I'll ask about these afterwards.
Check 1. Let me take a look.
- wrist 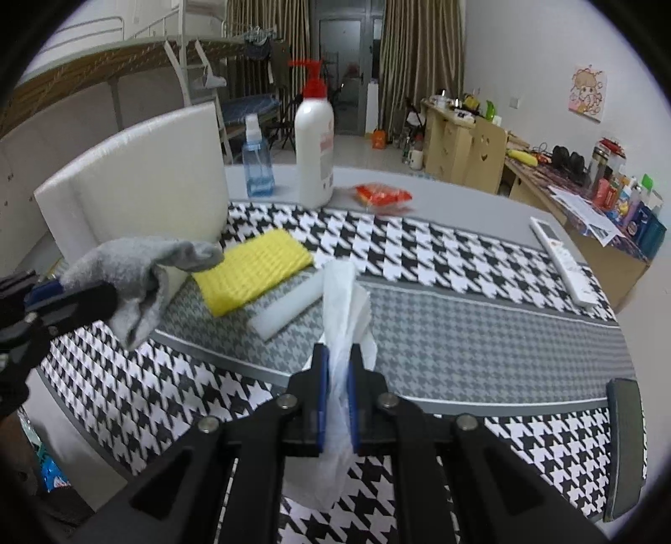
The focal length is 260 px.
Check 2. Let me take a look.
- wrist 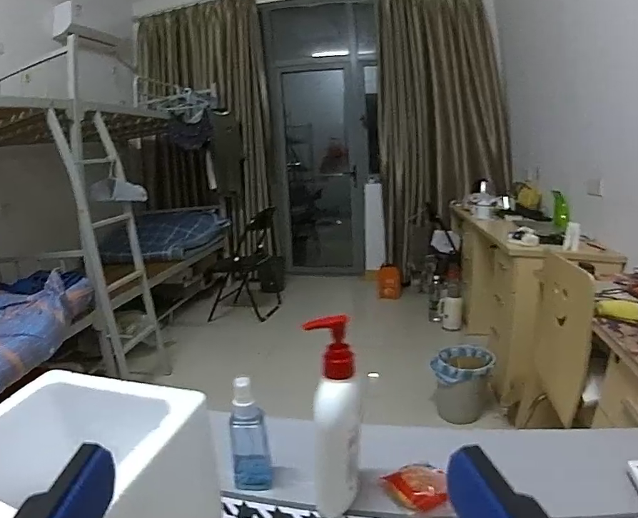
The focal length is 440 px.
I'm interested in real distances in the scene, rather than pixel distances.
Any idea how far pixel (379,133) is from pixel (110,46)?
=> ~101.6 in
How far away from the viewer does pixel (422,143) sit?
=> ~141.4 in
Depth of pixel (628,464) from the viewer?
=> ~14.9 in
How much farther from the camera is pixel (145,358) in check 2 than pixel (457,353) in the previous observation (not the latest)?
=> 88.0 in
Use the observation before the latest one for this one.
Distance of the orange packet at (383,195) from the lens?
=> ~12.5 in
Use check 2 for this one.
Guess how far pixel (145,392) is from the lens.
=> ~12.2 in
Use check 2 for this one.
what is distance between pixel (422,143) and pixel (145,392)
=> ~142.1 in
